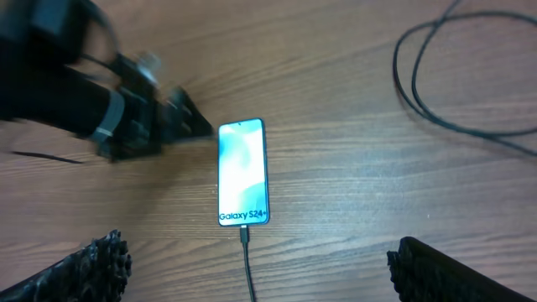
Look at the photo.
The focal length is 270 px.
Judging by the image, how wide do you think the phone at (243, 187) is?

7.5 cm

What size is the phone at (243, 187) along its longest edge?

15.5 cm

